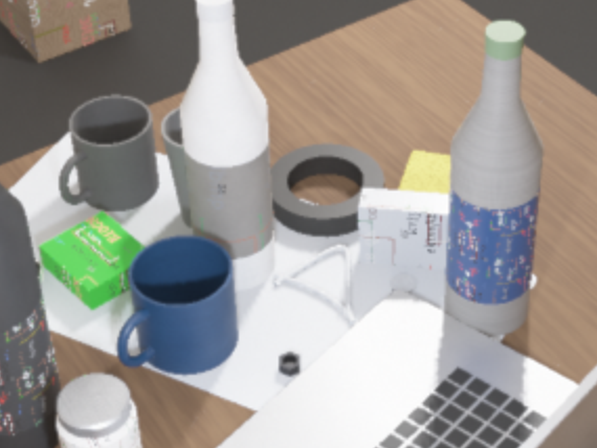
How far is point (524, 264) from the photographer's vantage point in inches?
50.77

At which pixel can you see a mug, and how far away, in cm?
(185,327), 126.9 cm

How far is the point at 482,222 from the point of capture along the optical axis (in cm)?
124.6

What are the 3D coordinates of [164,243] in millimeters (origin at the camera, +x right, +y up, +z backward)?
(-119, -18, -1319)

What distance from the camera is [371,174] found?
4.823ft

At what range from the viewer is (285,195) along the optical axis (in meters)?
1.450

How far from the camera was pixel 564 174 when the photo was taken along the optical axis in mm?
1498

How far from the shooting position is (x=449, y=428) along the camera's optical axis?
123.8 centimetres

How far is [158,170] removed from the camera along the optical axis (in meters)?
1.496

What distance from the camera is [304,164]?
1494 mm

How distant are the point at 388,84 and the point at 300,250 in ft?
0.924

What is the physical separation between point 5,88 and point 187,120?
147.4cm

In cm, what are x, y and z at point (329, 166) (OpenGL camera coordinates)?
(3.2, 5.8, -150.3)
